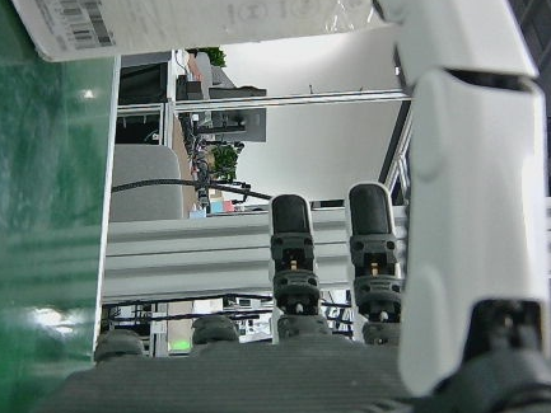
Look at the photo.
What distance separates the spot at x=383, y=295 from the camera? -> About 8.6 in.
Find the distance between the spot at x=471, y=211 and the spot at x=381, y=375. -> About 1.5 in.
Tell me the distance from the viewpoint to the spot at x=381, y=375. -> About 4.2 in.
